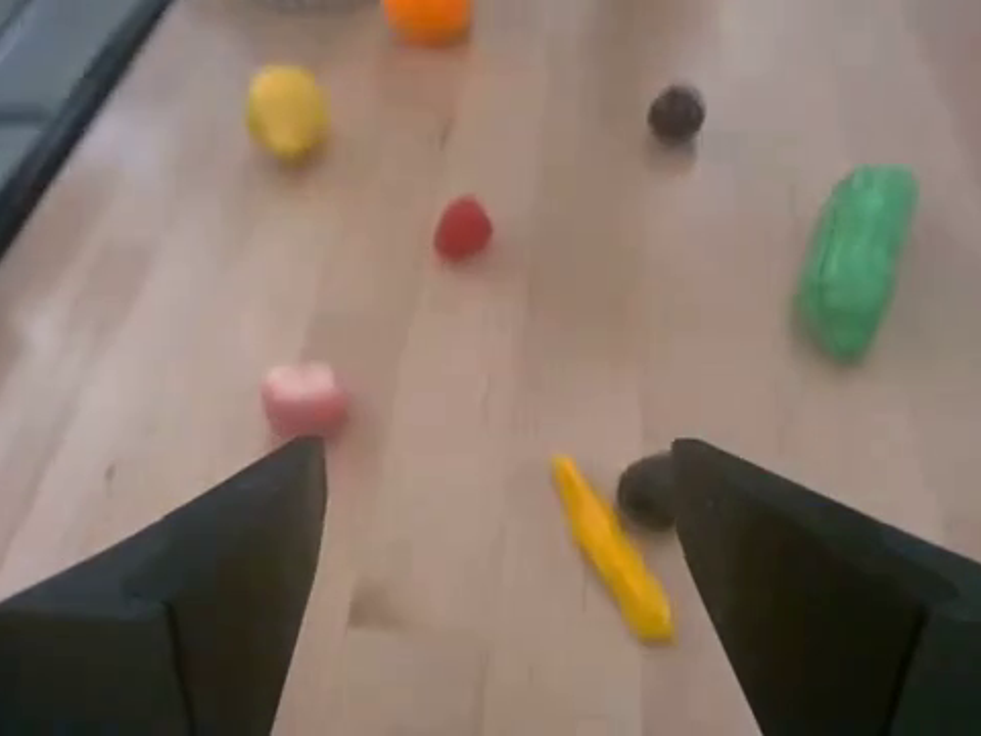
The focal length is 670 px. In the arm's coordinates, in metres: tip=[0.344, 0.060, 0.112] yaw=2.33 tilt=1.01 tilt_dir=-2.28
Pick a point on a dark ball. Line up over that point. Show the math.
Dark ball: at (646, 487)
Spot straight below the gripper: (540, 654)
Gap right in the picture ≈ 0.039 m
Gap up in the picture ≈ 0.044 m
Picture right, in the arm's axes = (cos(yaw), sin(yaw)) = (cos(2.33), sin(2.33)) = (-0.688, 0.725)
Picture up, in the arm's axes = (-sin(yaw), cos(yaw)) = (-0.725, -0.688)
Move = gap right × picture right + gap up × picture up = 0.039 × (-0.688, 0.725) + 0.044 × (-0.725, -0.688) = (-0.059, -0.002) m
Target = tip + move = (0.344, 0.060) + (-0.059, -0.002) = (0.285, 0.058) m
Length of the move = √((-0.059)² + (-0.002)²) = 0.059 m
Lined up before moving (within 0.02 m)? 0.059 ≥ 0.02, so no
